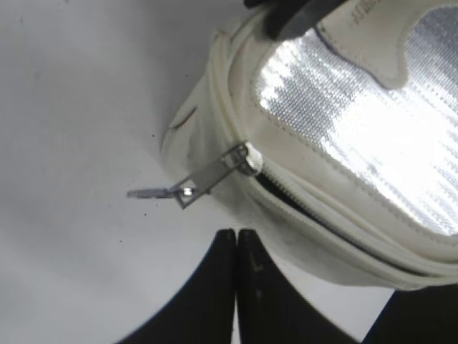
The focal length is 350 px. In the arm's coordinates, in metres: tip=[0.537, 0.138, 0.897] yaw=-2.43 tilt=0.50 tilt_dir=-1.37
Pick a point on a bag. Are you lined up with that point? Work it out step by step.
Bag: pixel (344, 161)
Going straight down, the gripper lands at: (184, 221)
Error right in the image ~ 0.042 m
Error up in the image ~ 0.036 m
Image right, in the arm's axes = (cos(yaw), sin(yaw)) = (cos(-2.43), sin(-2.43)) = (-0.757, -0.653)
Image up, in the arm's axes = (-sin(yaw), cos(yaw)) = (0.653, -0.757)
Move = error right * image right + error up * image up = 0.042 * (-0.757, -0.653) + 0.036 * (0.653, -0.757) = (-0.008, -0.055) m
Goal = tip + move = (0.537, 0.138) + (-0.008, -0.055) = (0.529, 0.083) m
Distance to move = sqrt((-0.008)**2 + (-0.055)**2) = 0.056 m
Lined up (within 0.02 m)? 0.056 >= 0.02, so no
